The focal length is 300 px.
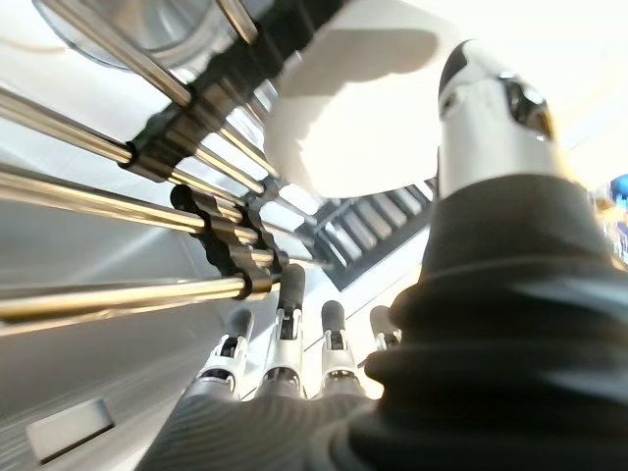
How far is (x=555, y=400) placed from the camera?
41mm

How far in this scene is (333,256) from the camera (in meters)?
0.310

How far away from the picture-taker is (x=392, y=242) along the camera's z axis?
0.293 metres

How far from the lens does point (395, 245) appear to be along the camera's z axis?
291 mm

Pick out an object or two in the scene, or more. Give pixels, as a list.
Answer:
- plate [353,118]

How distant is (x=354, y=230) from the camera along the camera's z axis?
0.302 meters
